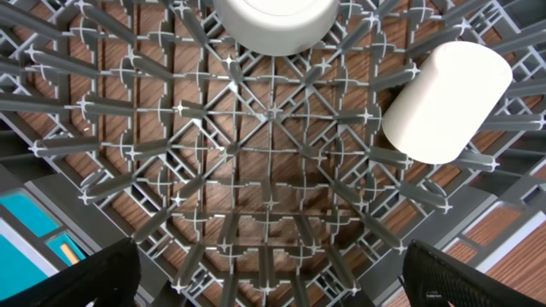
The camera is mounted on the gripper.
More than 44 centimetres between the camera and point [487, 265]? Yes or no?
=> no
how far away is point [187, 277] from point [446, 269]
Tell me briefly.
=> roughly 22.3 centimetres
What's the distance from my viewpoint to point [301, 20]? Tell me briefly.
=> Close to 21.7 centimetres.
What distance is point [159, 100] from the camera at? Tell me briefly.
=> I'd estimate 27.9 centimetres.
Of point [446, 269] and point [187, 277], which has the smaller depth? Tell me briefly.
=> Pretty sure it's point [446, 269].
